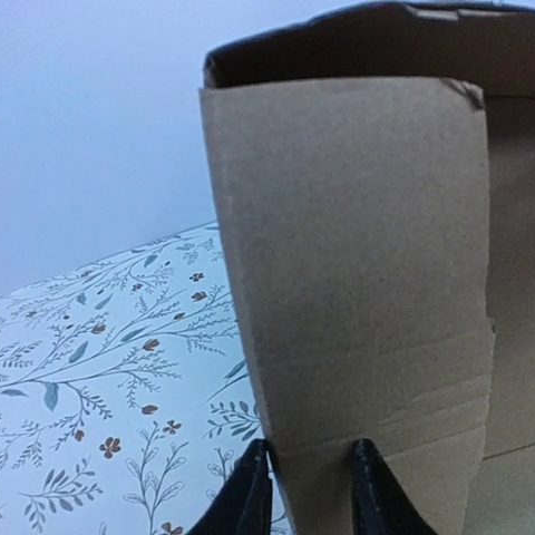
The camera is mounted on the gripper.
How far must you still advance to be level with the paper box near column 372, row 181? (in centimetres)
1.2 cm

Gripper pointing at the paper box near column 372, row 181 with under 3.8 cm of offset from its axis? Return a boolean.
False

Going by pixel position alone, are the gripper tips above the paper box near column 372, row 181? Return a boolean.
False

